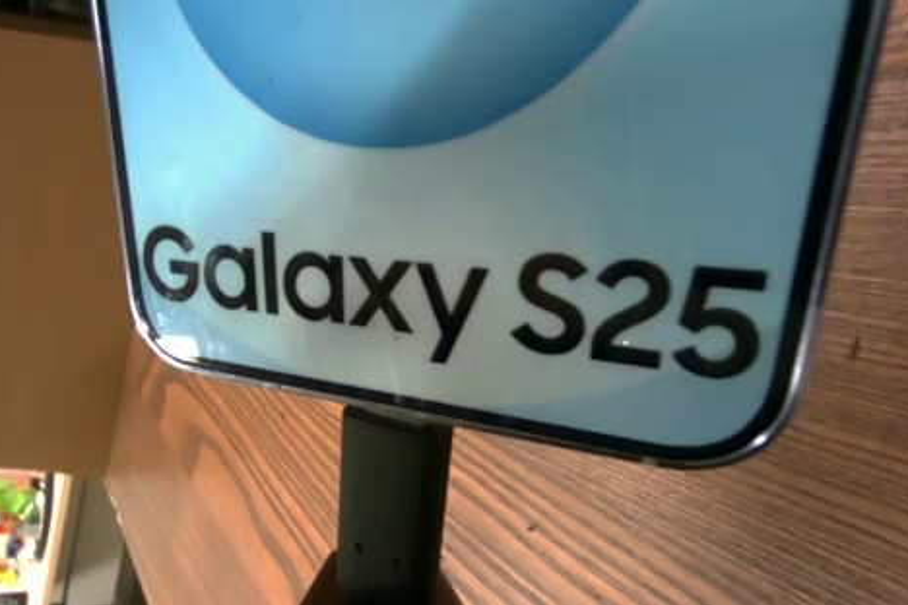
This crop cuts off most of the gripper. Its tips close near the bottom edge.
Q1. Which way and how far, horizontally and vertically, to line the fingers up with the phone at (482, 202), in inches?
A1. Right by 0.3 inches and up by 2.4 inches

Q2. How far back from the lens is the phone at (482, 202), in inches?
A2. 2.2 inches

